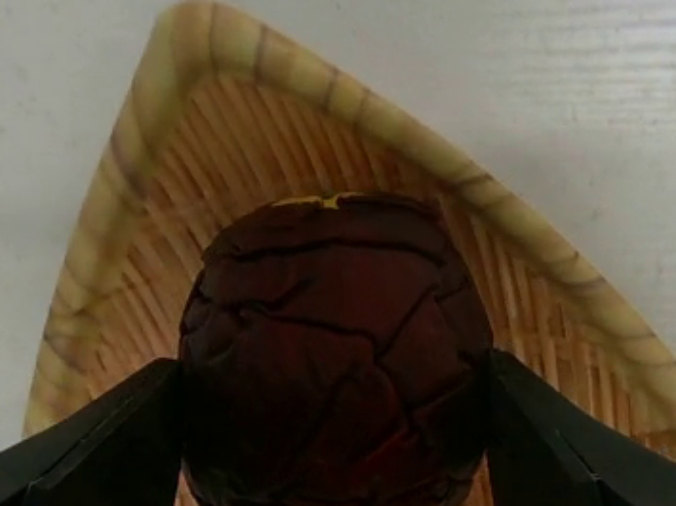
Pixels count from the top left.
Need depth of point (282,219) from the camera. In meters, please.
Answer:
Approx. 0.137 m
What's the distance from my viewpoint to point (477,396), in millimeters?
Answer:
Approx. 133 mm
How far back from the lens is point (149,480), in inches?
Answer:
Approx. 4.8 in
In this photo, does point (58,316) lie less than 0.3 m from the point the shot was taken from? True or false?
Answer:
True
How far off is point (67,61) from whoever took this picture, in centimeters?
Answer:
Approx. 21.9 cm
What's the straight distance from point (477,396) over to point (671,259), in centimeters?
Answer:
Approx. 7.7 cm
